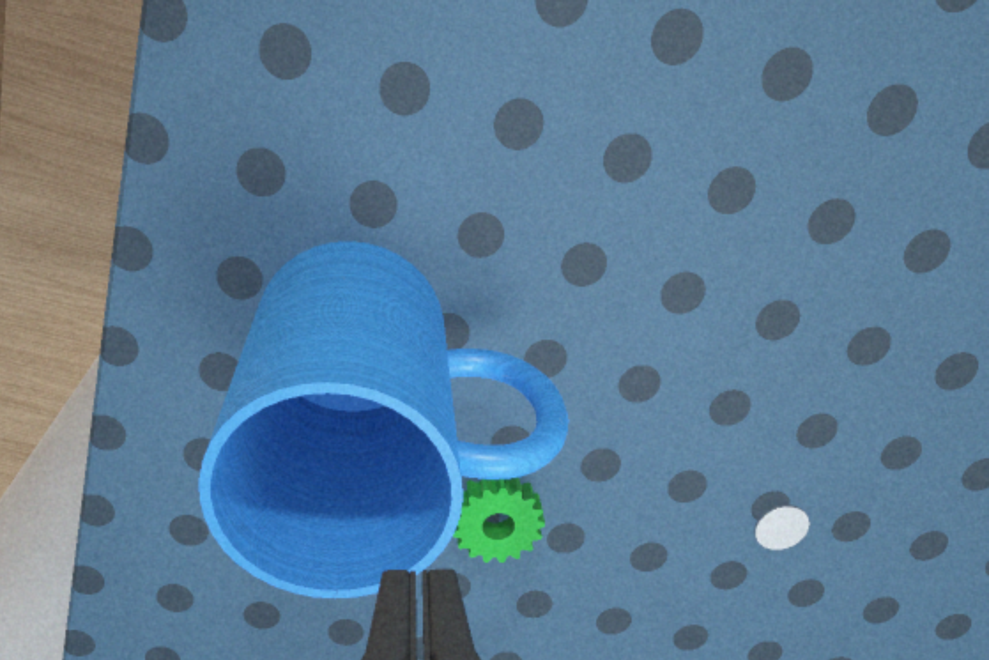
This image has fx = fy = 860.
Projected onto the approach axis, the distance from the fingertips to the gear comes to 18.5 cm.
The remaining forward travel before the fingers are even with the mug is 15.5 cm.
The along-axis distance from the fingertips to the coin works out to 19.2 cm.
